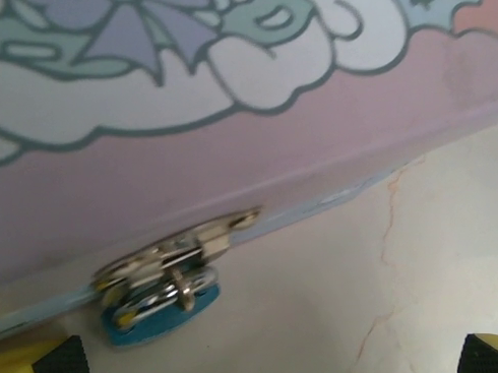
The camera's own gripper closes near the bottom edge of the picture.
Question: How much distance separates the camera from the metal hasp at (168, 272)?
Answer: 8.9 centimetres

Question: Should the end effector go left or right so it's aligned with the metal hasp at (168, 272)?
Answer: Left

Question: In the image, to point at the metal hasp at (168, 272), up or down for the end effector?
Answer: Up

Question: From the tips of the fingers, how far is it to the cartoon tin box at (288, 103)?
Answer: 6.5 centimetres

